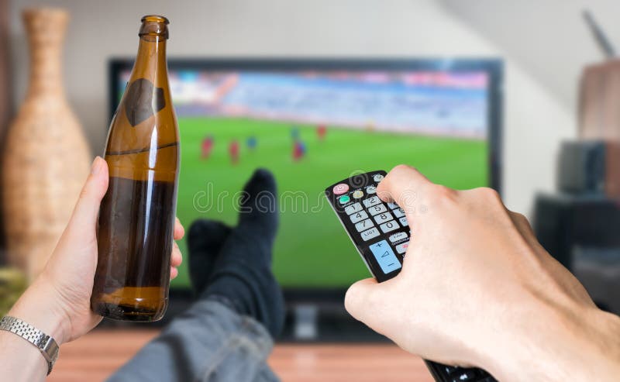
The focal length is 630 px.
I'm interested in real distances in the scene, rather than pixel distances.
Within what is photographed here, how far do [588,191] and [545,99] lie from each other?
0.28m

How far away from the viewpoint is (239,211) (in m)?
1.29

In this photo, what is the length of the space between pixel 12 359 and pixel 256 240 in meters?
0.74

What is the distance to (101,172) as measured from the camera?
18.1 inches

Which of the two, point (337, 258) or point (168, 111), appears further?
point (337, 258)

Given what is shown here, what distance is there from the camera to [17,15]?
5.65 ft

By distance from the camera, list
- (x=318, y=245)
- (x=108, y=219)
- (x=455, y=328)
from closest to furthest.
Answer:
(x=455, y=328)
(x=108, y=219)
(x=318, y=245)

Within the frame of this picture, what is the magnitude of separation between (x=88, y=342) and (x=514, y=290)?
4.36 ft

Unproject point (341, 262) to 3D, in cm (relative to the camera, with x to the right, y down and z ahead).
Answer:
(8, 17, 155)

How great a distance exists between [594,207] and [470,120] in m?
0.39

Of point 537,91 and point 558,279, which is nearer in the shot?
point 558,279

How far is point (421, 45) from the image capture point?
67.2 inches

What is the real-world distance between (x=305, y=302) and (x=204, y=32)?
758 millimetres

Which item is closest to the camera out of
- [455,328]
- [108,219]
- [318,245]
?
[455,328]

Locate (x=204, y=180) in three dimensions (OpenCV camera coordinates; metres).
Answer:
(-0.25, -0.02, 1.51)

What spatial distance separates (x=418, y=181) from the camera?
0.40 meters

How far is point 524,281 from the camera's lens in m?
0.35

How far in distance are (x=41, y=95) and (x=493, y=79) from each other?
111 centimetres

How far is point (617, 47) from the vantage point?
1.71m

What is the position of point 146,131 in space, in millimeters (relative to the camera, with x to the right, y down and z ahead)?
(-122, -45, 473)

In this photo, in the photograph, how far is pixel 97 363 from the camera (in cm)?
137

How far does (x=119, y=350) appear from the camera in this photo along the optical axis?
144 centimetres
